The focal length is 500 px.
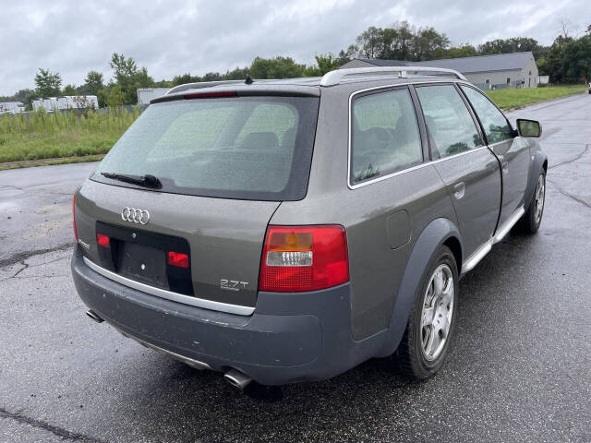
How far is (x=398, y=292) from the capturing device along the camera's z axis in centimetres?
254

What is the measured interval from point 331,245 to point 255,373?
67 centimetres

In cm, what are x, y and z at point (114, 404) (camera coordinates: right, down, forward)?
(-101, 103, 279)

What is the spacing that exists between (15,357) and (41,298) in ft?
3.44

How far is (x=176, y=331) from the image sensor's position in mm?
2318

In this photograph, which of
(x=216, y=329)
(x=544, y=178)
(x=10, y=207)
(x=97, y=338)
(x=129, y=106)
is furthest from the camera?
(x=129, y=106)

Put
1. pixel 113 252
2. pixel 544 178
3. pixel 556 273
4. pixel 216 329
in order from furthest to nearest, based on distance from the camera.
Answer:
1. pixel 544 178
2. pixel 556 273
3. pixel 113 252
4. pixel 216 329

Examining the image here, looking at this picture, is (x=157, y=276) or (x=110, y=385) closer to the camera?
(x=157, y=276)

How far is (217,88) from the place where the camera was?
284 cm

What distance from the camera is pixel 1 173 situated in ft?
40.2

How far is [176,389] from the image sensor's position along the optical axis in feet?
9.57

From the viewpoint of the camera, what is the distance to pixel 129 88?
77.2m

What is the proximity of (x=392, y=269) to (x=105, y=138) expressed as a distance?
689 inches

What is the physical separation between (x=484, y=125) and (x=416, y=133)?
4.33 ft

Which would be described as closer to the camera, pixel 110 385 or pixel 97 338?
pixel 110 385

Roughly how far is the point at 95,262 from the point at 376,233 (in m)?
1.60

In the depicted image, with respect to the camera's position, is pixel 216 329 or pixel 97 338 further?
pixel 97 338

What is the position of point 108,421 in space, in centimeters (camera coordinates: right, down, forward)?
(-99, 106, 264)

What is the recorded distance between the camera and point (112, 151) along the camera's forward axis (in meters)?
3.07

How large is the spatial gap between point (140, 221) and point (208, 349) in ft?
2.31

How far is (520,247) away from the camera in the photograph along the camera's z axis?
5195 millimetres

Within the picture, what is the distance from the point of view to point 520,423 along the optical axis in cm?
250

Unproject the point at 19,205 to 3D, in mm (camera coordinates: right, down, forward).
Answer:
(-4474, -262, 8078)
